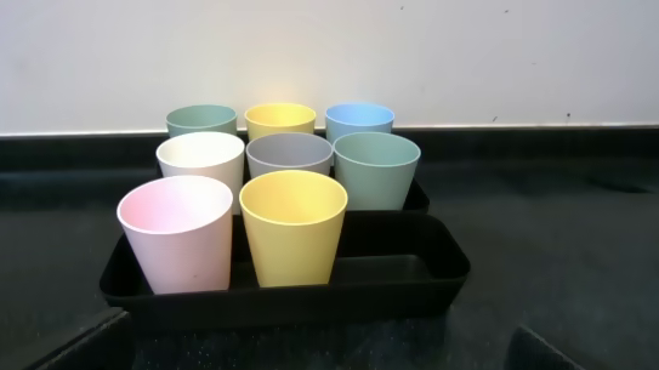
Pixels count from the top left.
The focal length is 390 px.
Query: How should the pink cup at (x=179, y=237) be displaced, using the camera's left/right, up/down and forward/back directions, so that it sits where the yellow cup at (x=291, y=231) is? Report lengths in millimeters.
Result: right by 70mm, up by 4mm, forward by 8mm
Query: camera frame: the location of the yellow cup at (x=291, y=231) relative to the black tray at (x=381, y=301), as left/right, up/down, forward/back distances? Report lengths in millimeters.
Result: left by 65mm, up by 52mm, back by 34mm
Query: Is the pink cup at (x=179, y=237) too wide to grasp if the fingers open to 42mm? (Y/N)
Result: Y
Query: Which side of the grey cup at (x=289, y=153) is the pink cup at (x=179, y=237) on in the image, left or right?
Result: left
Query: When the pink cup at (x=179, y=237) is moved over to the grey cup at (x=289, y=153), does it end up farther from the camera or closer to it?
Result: farther
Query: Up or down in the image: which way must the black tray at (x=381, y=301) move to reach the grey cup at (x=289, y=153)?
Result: up
